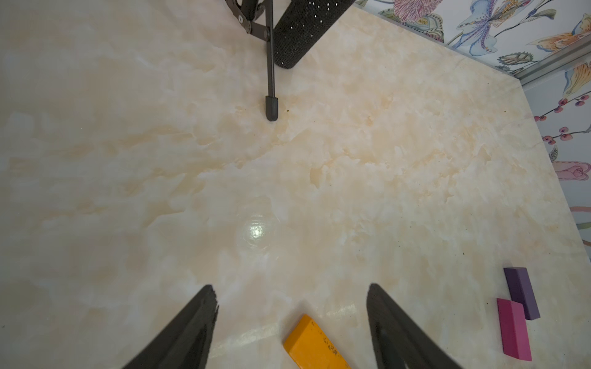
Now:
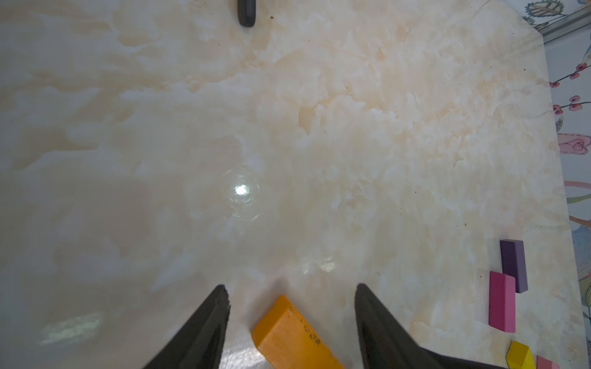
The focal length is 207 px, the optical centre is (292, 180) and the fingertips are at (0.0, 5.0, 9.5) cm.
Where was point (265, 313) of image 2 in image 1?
[293, 328]
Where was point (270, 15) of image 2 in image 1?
[287, 109]
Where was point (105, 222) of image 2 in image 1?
[189, 259]
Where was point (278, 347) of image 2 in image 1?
[304, 354]
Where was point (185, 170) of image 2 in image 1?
[235, 222]
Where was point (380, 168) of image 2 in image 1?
[377, 209]
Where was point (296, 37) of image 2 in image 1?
[305, 120]
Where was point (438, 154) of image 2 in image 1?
[428, 193]
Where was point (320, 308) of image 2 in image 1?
[336, 326]
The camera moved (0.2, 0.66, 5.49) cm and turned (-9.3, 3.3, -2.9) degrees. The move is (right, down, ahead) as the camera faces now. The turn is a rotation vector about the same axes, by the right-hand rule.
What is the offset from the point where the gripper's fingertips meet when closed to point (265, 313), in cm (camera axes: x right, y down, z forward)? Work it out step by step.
Match in image 1: (293, 328)
Lens distortion: small, but non-square pixels can throw off triangulation
Depth ~ 12.8 cm
Right of the camera ~ -1.7 cm
Down from the camera ~ 7.7 cm
Offset = (right, down, depth) - fingertips = (-1.7, 7.7, 12.8) - (0.0, 5.0, 9.5) = (-1.7, 2.7, 3.3) cm
Between the fingers? no
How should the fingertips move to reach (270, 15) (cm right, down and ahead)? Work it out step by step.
Match in image 1: (287, 109)
Lens distortion: small
Without the rotation = (287, 109) rotated by (9.3, -3.3, 2.9) degrees = (279, 68)
Disparity in y = 68 - 15 = 53 px
Pixels from centre = 68 - 180 = -112 px
Depth = (focal length * move down - pixels from centre * move ahead) / disparity = (207 * 0.66 - (-112) * 5.49) / 53 = (136.62 - (-614.88)) / 53 = 751.5 / 53 = 14.2 cm
Right of the camera ~ -1.5 cm
Down from the camera ~ -10.6 cm
Offset = (right, down, depth) - fingertips = (-1.5, -10.6, 14.2) - (0.0, 5.0, 9.5) = (-1.5, -15.6, 4.7) cm
Between the fingers? no
